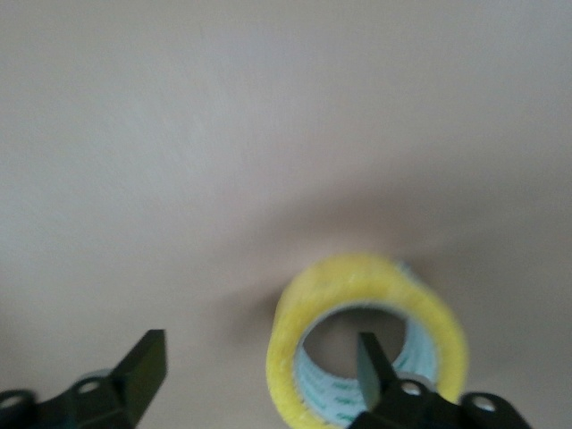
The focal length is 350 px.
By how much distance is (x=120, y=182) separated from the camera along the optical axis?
8.93 inches

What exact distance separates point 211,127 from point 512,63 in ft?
0.614

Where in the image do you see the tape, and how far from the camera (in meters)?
(362, 279), 0.167 meters

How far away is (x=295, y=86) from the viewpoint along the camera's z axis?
21.4 centimetres

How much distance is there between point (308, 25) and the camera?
209 millimetres

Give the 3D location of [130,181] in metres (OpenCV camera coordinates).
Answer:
(-0.104, -0.022, 0.227)

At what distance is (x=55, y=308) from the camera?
242mm

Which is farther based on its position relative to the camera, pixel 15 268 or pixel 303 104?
pixel 15 268

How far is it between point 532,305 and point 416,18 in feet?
0.643

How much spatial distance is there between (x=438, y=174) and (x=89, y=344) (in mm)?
265

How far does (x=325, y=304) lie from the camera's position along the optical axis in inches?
6.54

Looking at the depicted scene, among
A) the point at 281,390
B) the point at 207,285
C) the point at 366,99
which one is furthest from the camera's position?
the point at 207,285

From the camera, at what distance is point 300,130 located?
0.218 meters

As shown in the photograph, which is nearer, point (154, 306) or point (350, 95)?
point (350, 95)

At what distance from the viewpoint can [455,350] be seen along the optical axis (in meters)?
0.173

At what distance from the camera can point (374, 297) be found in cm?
16.6

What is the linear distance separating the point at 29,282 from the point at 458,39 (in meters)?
0.324

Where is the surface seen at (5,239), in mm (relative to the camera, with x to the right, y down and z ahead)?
(-195, 16, 237)
